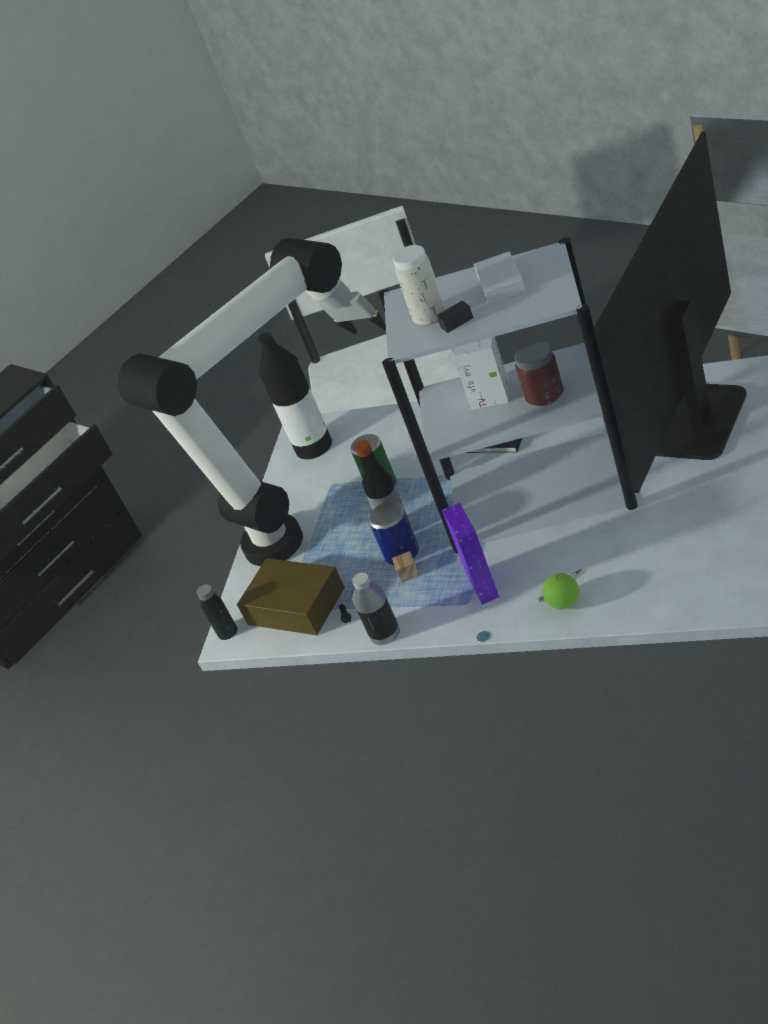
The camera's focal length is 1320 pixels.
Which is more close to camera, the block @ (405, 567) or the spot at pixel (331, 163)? The block @ (405, 567).
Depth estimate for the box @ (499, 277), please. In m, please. Around 2.3 m.
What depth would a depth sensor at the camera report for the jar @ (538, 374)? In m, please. Around 2.4 m.
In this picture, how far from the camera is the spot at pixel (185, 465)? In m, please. Around 4.7 m.
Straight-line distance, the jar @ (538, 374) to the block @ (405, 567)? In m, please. Around 0.5 m.
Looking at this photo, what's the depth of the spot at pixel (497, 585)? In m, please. Around 2.5 m.
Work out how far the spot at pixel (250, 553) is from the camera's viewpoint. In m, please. Around 2.7 m.
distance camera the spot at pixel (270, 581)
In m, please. Around 2.6 m.
